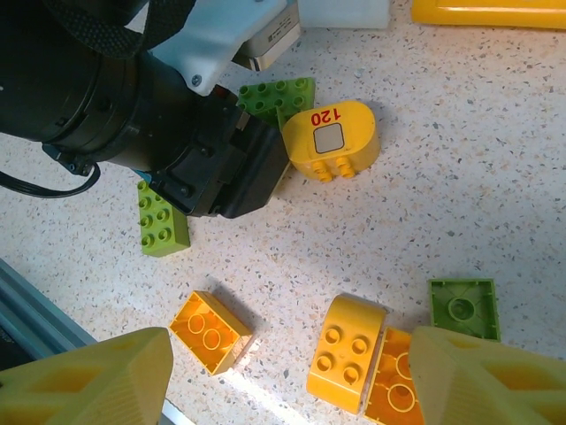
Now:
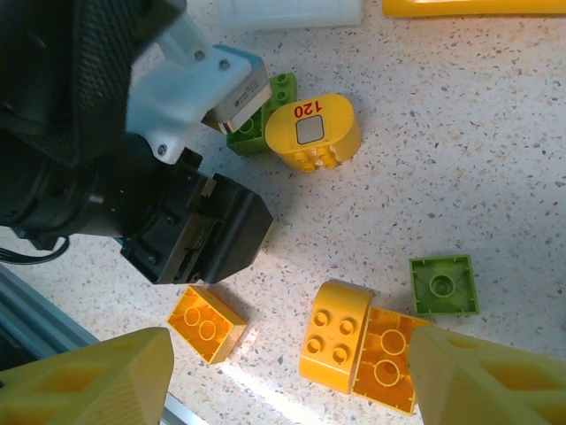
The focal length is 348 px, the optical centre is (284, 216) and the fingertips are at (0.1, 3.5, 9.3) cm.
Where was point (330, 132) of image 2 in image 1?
[351, 141]
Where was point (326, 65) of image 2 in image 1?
[347, 69]
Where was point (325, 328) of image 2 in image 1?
[336, 345]
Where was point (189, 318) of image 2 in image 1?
[193, 325]
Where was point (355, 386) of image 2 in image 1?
[368, 410]
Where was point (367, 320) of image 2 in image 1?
[382, 340]
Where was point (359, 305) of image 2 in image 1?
[373, 324]
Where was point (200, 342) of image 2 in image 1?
[203, 351]
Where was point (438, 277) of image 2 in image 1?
[458, 300]
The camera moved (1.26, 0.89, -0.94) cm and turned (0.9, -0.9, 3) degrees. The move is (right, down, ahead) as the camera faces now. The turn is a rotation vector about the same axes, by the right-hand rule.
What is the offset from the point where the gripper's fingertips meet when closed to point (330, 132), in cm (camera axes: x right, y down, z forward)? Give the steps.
Same point in image 1: (351, 141)
Lens distortion: small
With the camera's turn undone = (351, 141) rotated by (-0.9, 0.9, -3) degrees = (353, 143)
Shift in x = 353 - 330 = 23 px
Pixels from centre = 353 - 284 = 69 px
Depth = (focal length * move right - pixels from centre * move ahead) / shift = (348 * 1.26 - 69 * (-0.94)) / 23 = (438.48 - (-64.86)) / 23 = 503.34 / 23 = 21.9 cm
Right of the camera = (x - centre x) * depth / focal length = (330 - 284) * 21.9 / 348 = 2.9 cm
Down from the camera = (y - centre y) * depth / focal length = (132 - 216) * 21.9 / 348 = -5.3 cm
From the fingertips = (right, down, depth) - fingertips = (2.9, -5.3, 21.9) - (0.1, 3.5, 9.3) = (2.8, -8.8, 12.6) cm
Would the fingertips close on that exact spot? no
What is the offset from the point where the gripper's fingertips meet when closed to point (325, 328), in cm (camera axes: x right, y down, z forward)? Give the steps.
Same point in image 1: (336, 345)
Lens distortion: small
With the camera's turn undone = (336, 345) rotated by (-0.9, 0.9, -3) degrees = (349, 349)
Shift in x = 349 - 325 = 24 px
Pixels from centre = 349 - 284 = 65 px
Depth = (focal length * move right - pixels from centre * move ahead) / shift = (348 * 1.26 - 65 * (-0.94)) / 24 = (438.48 - (-61.1)) / 24 = 499.58 / 24 = 20.8 cm
Right of the camera = (x - centre x) * depth / focal length = (325 - 284) * 20.8 / 348 = 2.5 cm
Down from the camera = (y - centre y) * depth / focal length = (328 - 216) * 20.8 / 348 = 6.7 cm
From the fingertips = (right, down, depth) - fingertips = (2.5, 6.7, 20.8) - (0.1, 3.5, 9.3) = (2.4, 3.2, 11.5) cm
Would the fingertips close on that exact spot? no
